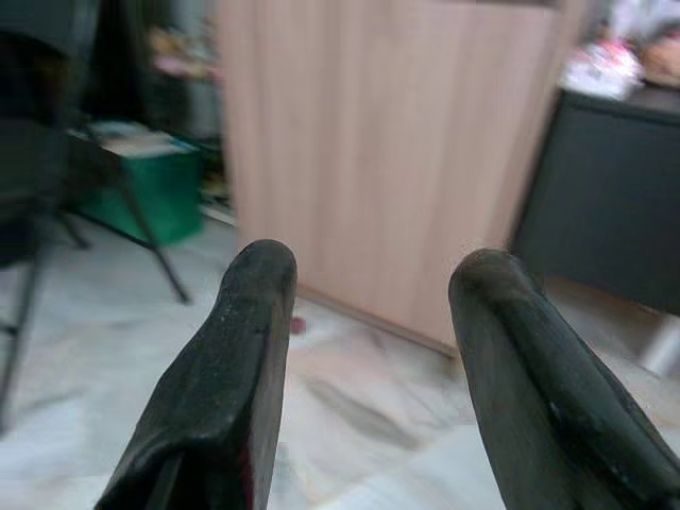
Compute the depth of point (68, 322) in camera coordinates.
948 mm

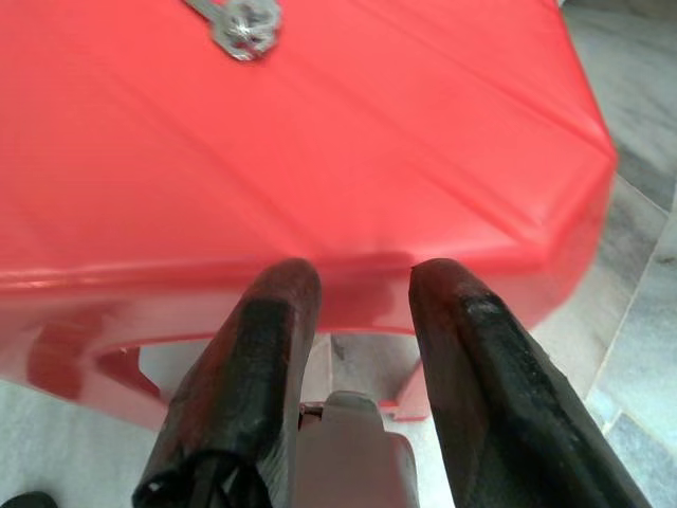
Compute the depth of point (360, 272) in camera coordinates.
142 mm

